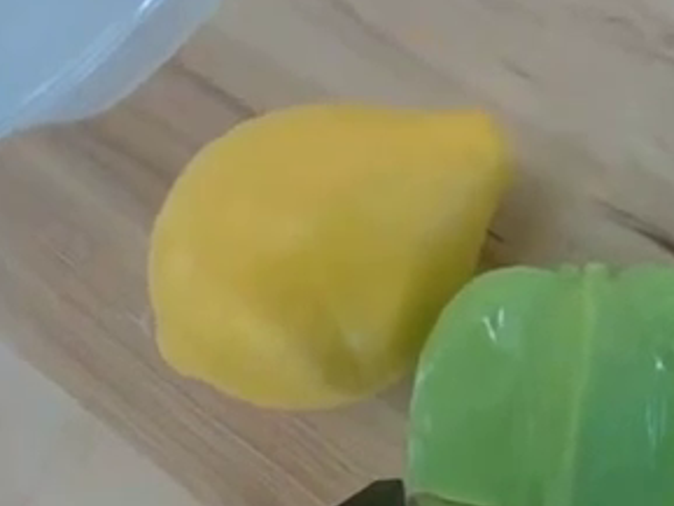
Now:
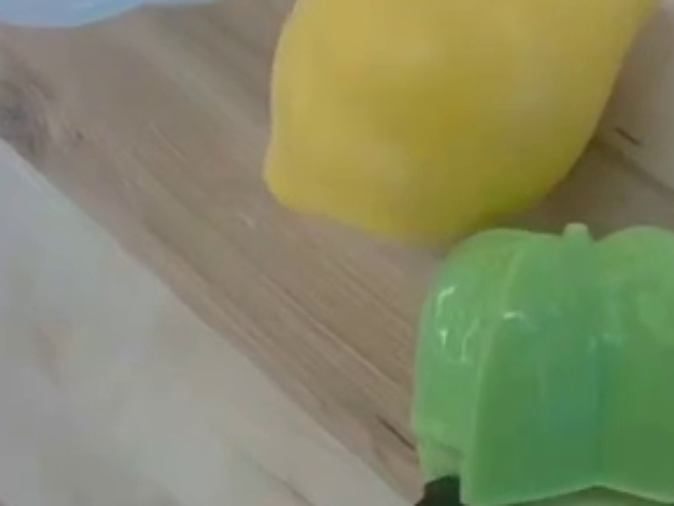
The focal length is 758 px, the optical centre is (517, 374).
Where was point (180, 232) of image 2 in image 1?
[76, 336]
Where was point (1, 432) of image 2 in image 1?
out of view
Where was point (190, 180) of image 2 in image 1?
[82, 286]
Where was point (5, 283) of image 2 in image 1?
out of view
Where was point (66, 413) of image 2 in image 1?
out of view
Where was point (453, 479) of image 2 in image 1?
on the gripper
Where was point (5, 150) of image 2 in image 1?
out of view
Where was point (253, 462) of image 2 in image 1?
out of view
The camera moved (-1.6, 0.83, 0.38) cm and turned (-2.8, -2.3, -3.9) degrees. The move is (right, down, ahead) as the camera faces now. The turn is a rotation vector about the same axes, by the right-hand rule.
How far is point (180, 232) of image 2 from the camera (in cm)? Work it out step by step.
In image 1: (76, 336)
Lens distortion: small
With the camera's turn undone = (76, 336) rotated by (2.8, 2.3, 3.9) degrees = (119, 272)
Parallax in x = 119 - 180 = -61 px
Pixels from centre = 119 - 517 = -398 px
Depth = (focal length * move right - pixels from centre * move ahead) / parallax = (758 * (-1.6) - (-398) * 0.38) / (-61) = (-1212.8 - (-151.24)) / (-61) = -1061.56 / (-61) = 17.4 cm
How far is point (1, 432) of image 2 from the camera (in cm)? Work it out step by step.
In image 1: out of view, so can't triangulate
Depth ≈ 20.1 cm
